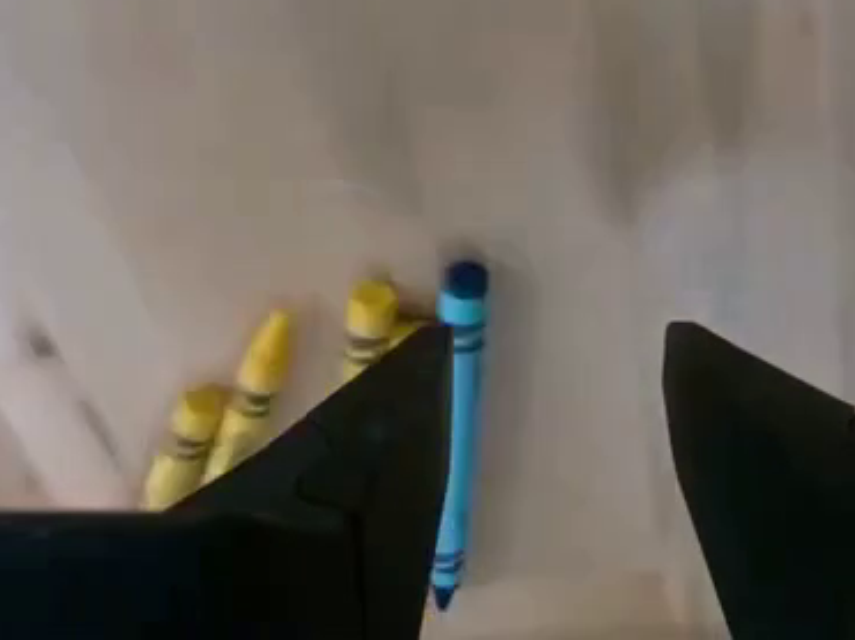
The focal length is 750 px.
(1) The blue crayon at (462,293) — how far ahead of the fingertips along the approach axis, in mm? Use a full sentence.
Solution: Counting only the direction the gripper points, the blue crayon at (462,293) is ahead of the jaw tips by 21 mm.
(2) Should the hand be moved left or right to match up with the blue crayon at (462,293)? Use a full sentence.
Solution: The blue crayon at (462,293) is positioned to the gripper's left.
